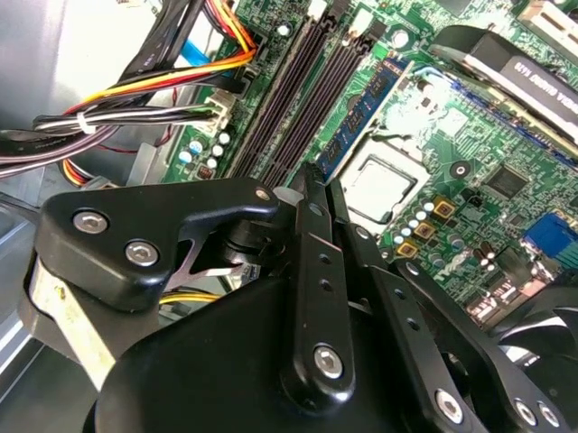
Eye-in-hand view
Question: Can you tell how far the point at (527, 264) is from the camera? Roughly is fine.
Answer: Around 24cm.

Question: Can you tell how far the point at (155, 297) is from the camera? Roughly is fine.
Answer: Around 7cm.

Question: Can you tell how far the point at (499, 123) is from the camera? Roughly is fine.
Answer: Around 20cm.

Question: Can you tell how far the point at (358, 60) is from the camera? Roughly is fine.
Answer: Around 19cm.

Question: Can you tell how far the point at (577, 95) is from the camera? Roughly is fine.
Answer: Around 13cm.

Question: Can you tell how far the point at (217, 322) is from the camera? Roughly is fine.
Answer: Around 7cm.

